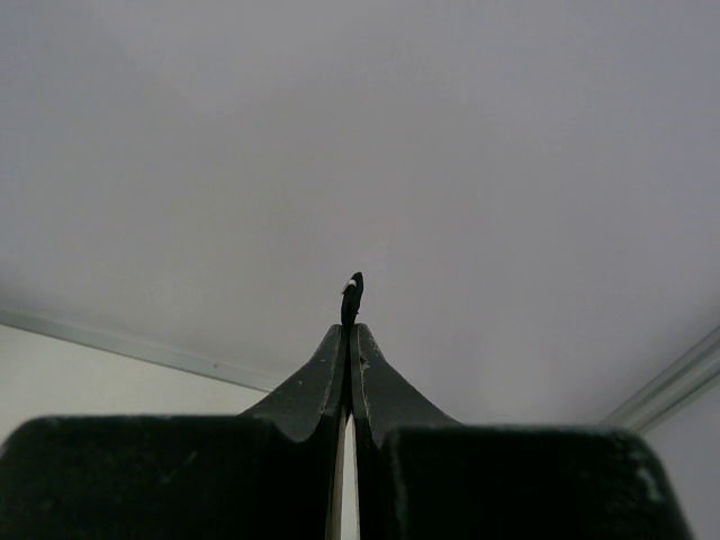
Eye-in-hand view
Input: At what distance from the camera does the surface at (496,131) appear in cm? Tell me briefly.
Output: Around 35.1 centimetres.
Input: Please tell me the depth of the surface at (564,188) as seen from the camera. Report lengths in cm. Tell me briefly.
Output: Roughly 37.5 centimetres from the viewpoint.
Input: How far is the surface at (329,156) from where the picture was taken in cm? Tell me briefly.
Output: Around 39.3 centimetres.
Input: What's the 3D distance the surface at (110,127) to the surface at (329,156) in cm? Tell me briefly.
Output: 20.9 centimetres or so.
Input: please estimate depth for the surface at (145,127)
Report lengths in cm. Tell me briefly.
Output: Maybe 40.3 centimetres.
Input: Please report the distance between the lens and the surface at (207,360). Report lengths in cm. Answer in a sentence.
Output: It's about 64.9 centimetres away.
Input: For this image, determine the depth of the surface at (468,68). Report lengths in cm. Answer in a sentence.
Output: It's about 32.3 centimetres away.
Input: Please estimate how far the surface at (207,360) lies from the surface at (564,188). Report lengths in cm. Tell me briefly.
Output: Approximately 52.4 centimetres.
